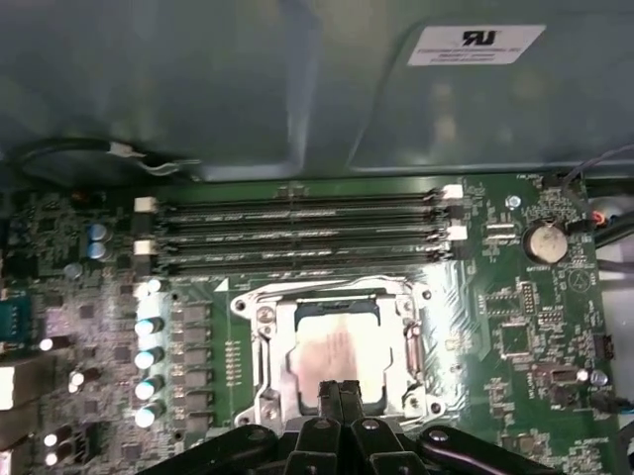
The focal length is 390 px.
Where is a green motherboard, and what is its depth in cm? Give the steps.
Pixel: (507, 350)
Edge pixels: (30, 324), (603, 324)
Span in pixels = 603 - 30 = 573 px
Actual span ≈ 29.4 cm
Depth = focal length · actual span / span in pixels = 390 · 29.4 / 573 = 20.0 cm
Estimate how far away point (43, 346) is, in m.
0.177
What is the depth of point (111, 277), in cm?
19.5
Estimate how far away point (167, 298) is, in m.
0.195
